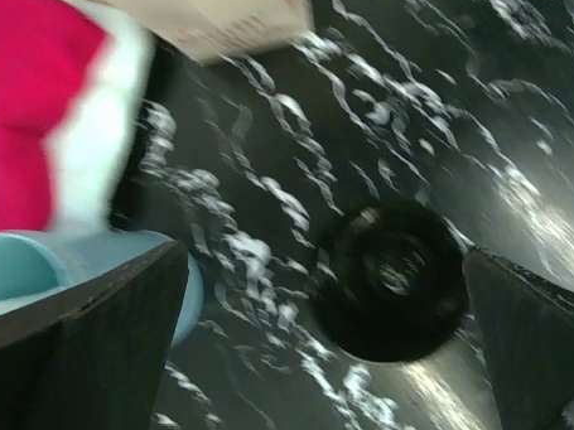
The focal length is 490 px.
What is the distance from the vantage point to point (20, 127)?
0.422m

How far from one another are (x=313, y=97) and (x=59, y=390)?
0.364 m

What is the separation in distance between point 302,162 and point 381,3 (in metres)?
0.152

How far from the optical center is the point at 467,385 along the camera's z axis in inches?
14.82

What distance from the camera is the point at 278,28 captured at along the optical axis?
397mm

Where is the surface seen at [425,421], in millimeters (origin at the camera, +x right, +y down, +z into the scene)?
(110, 163, 385)

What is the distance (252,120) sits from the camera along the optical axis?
0.437 metres

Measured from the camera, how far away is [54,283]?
416mm

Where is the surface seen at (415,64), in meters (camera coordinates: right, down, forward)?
(0.107, -0.125, 0.395)

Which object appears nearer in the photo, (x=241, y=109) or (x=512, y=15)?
(x=512, y=15)

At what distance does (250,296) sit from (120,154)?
0.174m

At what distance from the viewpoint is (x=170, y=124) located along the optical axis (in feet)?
1.511

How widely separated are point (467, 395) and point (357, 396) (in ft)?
0.284

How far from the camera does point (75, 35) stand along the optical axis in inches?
16.62

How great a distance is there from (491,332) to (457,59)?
0.317 metres

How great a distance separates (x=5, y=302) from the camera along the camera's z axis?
14.18 inches

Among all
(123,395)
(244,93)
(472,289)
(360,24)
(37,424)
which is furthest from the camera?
(244,93)

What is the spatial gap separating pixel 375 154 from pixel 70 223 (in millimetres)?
271

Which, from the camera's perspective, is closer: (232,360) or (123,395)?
(123,395)

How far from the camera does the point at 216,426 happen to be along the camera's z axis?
43.7 cm

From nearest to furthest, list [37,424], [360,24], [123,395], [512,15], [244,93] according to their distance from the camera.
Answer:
[37,424], [123,395], [512,15], [360,24], [244,93]

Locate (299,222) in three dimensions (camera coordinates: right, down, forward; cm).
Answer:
(1.2, 0.6, 42.1)

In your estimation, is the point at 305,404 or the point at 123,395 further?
the point at 305,404
